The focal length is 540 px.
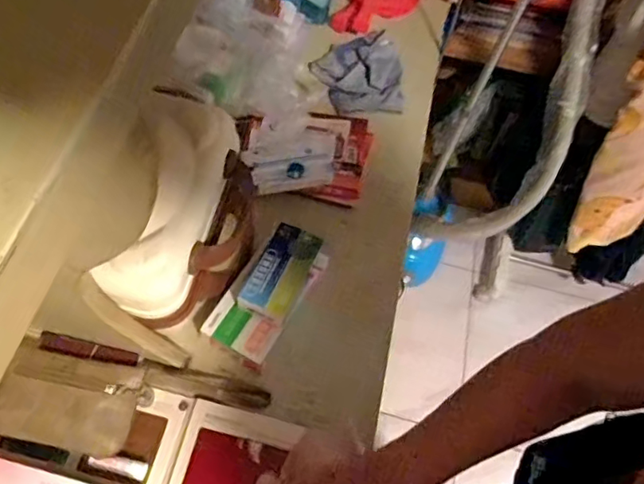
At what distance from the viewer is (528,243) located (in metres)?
1.44

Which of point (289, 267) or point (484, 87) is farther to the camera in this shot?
point (484, 87)

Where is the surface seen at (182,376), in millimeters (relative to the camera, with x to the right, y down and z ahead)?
(-177, 170, 664)

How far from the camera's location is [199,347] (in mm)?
697

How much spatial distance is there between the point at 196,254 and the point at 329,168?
0.28 metres

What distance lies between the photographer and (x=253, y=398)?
67.2 centimetres

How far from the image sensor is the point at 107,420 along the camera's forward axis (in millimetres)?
600

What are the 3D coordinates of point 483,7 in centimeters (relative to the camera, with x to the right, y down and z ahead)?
(39.0, -57.2, 136.9)

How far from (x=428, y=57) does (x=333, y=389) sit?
680mm

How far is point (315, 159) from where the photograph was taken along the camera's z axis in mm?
817

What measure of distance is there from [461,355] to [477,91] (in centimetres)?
78.9

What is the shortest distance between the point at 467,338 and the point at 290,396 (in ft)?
3.81

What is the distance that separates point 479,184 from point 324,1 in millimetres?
907

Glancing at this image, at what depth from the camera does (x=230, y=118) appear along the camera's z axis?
0.72 metres

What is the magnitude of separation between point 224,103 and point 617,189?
2.810 ft

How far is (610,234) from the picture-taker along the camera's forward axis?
4.169ft

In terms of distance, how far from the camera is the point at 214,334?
670 mm

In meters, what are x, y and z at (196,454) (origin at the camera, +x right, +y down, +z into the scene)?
(-0.151, 0.254, 0.625)

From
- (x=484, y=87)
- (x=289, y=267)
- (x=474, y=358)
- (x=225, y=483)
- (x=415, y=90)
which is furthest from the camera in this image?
(x=474, y=358)

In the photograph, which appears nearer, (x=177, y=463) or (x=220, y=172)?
(x=177, y=463)

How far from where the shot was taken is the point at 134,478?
59.7cm

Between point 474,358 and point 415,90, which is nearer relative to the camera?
point 415,90

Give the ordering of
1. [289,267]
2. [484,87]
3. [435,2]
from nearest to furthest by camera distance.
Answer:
1. [289,267]
2. [435,2]
3. [484,87]
